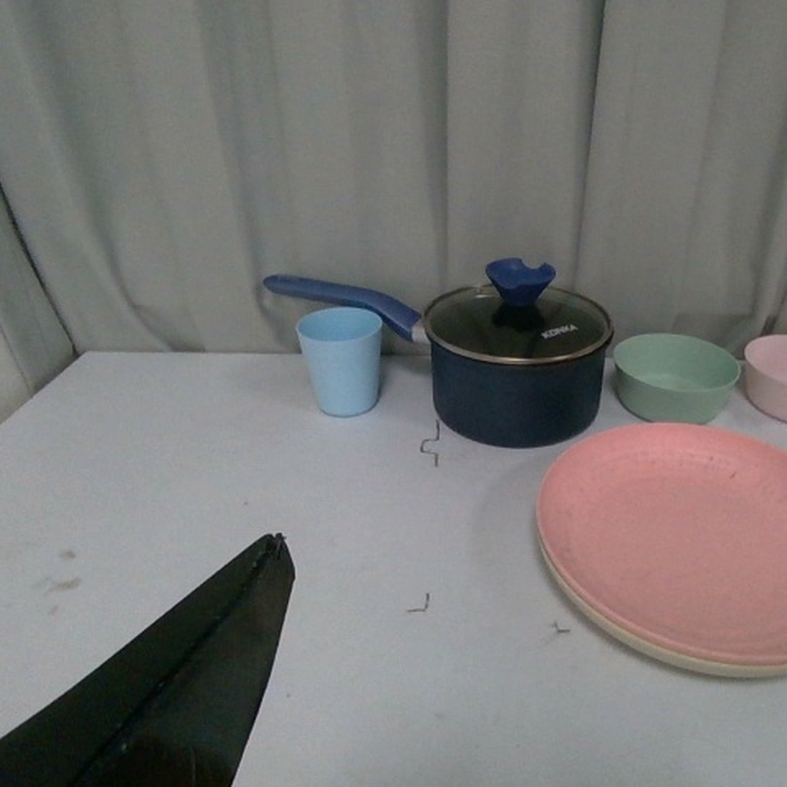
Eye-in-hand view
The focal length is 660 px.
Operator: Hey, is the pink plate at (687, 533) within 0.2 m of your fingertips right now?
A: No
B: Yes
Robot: A
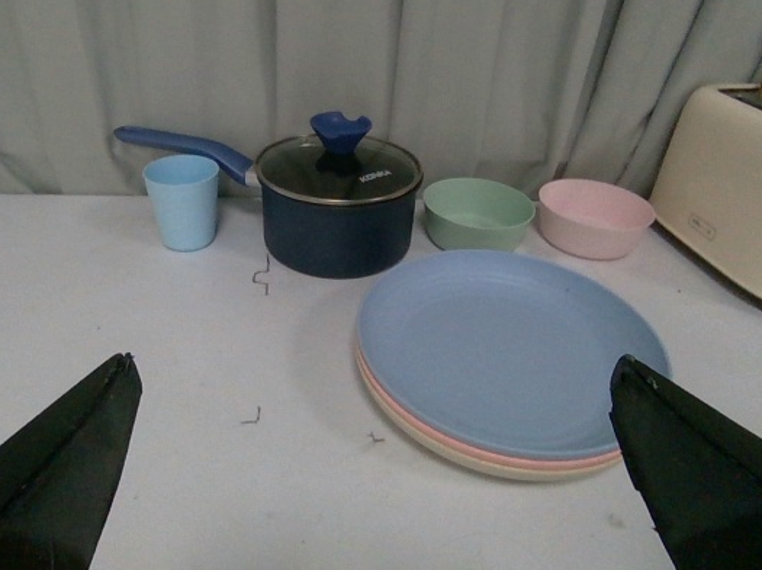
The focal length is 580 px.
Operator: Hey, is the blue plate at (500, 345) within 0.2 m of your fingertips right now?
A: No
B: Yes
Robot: A
